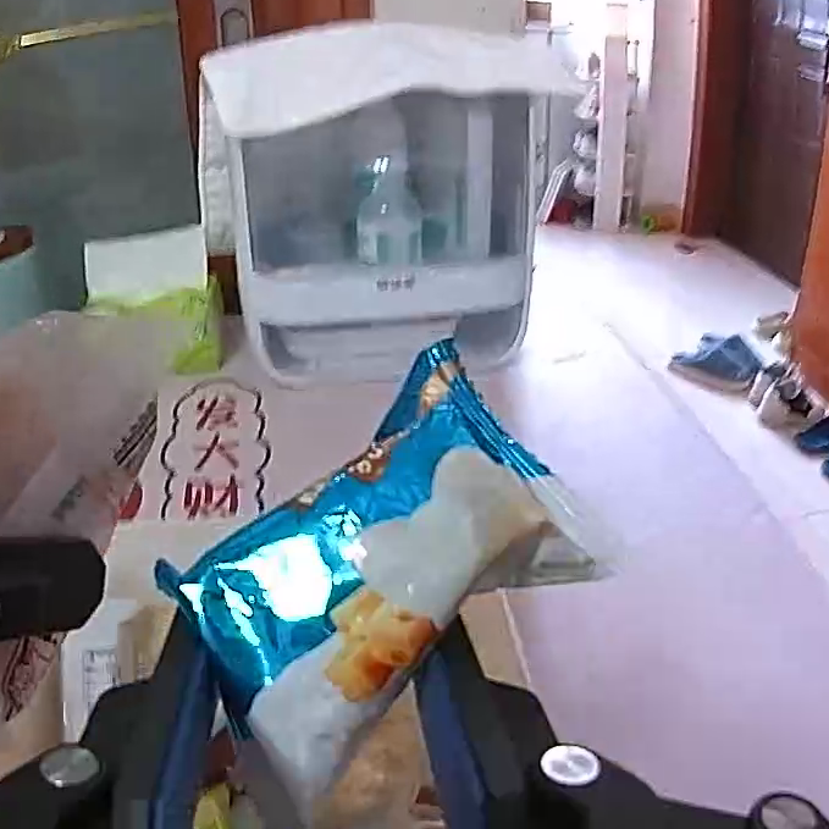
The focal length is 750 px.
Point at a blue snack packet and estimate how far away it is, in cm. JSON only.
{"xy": [315, 611], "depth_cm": 10.7}
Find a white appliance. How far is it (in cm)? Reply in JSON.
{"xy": [343, 137], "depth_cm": 55.8}
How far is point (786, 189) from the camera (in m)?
2.41
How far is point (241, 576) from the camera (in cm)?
11.3
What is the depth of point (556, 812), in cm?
6.9
